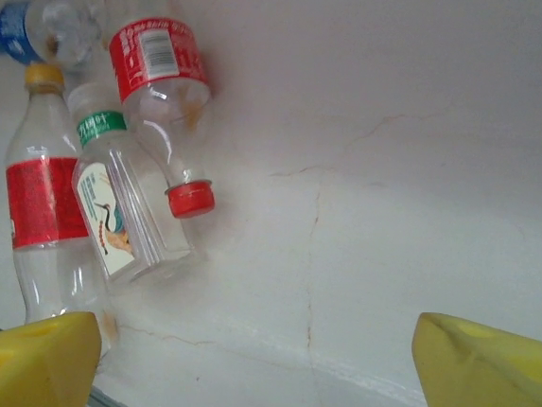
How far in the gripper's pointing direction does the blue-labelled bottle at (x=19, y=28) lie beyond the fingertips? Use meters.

0.259 meters

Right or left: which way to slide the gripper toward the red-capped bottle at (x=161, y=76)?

left

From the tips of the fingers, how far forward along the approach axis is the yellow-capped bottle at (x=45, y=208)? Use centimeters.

17.1 centimeters

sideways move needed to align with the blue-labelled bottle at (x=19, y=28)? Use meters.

left: 0.193 meters

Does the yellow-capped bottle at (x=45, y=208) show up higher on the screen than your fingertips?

yes

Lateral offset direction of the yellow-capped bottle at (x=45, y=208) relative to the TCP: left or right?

left

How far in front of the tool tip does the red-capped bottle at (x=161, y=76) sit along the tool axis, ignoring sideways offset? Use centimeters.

17.4 centimeters

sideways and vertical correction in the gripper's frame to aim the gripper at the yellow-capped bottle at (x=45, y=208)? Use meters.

left: 0.155 meters and down: 0.057 meters

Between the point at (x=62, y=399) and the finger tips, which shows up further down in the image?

the point at (x=62, y=399)

